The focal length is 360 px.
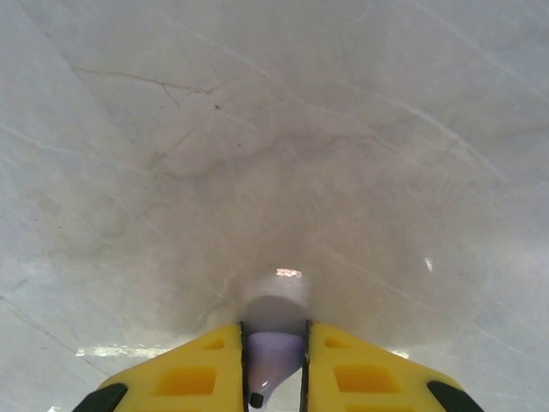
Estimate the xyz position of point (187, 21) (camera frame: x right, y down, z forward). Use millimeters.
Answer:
(-16, -33, 63)

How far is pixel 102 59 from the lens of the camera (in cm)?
6.7

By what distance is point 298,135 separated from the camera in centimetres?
7.1

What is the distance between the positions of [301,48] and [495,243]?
59 millimetres

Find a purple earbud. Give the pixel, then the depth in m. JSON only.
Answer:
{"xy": [273, 343], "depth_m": 0.083}

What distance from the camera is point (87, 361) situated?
103mm

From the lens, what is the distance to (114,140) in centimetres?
7.3

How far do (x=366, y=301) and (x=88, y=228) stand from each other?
2.73 inches

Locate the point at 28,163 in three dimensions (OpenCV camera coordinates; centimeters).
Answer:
(-5.4, -0.9, 7.7)

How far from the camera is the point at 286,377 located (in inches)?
3.31

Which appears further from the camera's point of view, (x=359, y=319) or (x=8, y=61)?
(x=359, y=319)

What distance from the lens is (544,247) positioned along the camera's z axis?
0.078 m

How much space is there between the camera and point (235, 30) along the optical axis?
0.064m

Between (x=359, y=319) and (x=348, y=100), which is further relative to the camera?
(x=359, y=319)

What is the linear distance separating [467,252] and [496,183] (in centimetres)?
1.7

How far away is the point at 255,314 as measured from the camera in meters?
0.091
